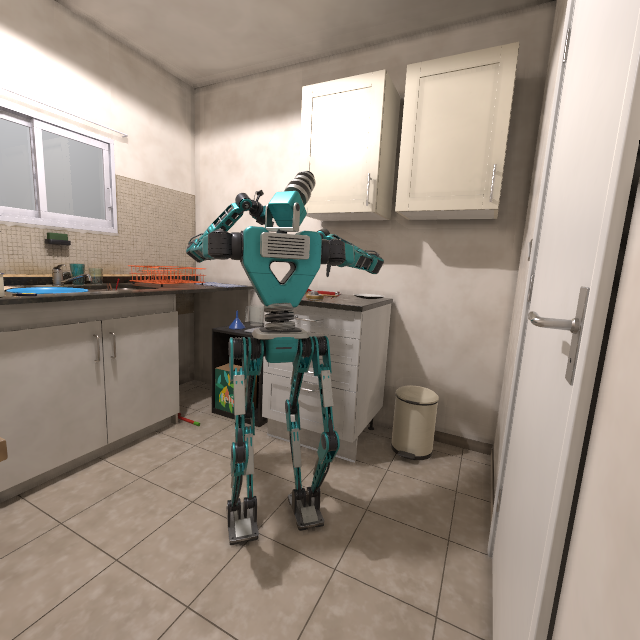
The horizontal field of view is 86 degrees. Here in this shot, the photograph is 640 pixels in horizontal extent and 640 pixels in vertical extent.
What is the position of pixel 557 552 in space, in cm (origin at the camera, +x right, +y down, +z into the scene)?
(32.3, 31.6, 46.4)

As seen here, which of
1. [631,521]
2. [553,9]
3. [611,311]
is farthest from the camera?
[553,9]

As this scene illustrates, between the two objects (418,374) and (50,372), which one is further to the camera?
(418,374)

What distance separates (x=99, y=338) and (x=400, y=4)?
2.32 meters

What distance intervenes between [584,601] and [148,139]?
3038 millimetres

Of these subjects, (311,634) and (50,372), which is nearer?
(311,634)

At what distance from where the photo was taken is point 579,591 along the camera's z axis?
401 mm

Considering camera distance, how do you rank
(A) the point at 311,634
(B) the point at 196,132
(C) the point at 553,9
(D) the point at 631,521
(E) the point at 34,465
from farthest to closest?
1. (B) the point at 196,132
2. (C) the point at 553,9
3. (E) the point at 34,465
4. (A) the point at 311,634
5. (D) the point at 631,521

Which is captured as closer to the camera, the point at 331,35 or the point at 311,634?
the point at 311,634

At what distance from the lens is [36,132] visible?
187.1 centimetres

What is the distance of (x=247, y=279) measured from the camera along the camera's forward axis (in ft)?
9.01

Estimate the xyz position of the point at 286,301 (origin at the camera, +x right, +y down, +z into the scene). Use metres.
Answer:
(-0.129, -0.071, 1.311)

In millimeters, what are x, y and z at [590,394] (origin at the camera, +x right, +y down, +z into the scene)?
(338, 93, 426)

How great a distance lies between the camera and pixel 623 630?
0.29 metres

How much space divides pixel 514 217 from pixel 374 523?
1722 millimetres

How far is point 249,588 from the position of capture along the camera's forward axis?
45.45 inches

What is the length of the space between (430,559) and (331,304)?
1162 millimetres

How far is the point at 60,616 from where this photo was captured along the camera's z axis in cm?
103.5

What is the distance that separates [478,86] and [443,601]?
83.75 inches

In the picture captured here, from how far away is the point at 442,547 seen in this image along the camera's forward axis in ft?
4.49

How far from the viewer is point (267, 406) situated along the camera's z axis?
207.6 cm

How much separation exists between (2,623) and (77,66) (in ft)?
8.64

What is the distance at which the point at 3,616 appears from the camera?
1027 mm
